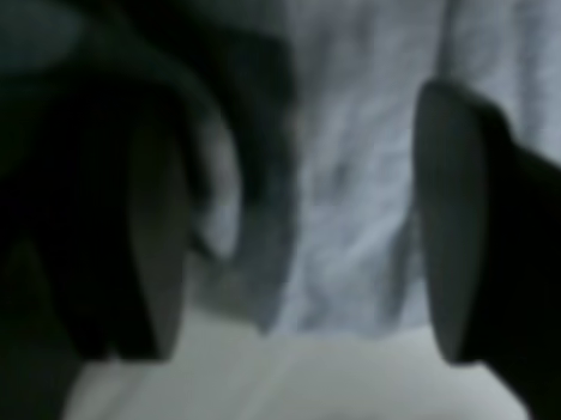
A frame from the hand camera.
what's the real distance the point at (421, 359) to the point at (293, 254)
Measure in centimetres. Answer in JSON.
Answer: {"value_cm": 9.5}
Report the depth value at the point at (249, 317). Measure in centimetres. Answer in JSON.
Answer: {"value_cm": 13.4}
Check: the point at (306, 342) nearer than 30 cm to camera? Answer in JSON.
Answer: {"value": true}
How much distance separates the camera from the point at (330, 201) in centimetres? Answer in JSON.
Answer: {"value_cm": 12.1}
Has the point at (293, 254) got more than 8 cm of space between it and the camera? Answer in JSON.
Answer: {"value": true}
Depth to the point at (194, 357), please. Measure in centimetres. Answer in JSON.
Answer: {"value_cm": 13.6}
I'd like the distance from the camera to the point at (333, 412). Measure in centimetres. Answer in JSON.
Answer: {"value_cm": 19.3}
What distance separates the point at (421, 359) from the camera in centimetres? Answer in JSON.
Answer: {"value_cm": 20.3}
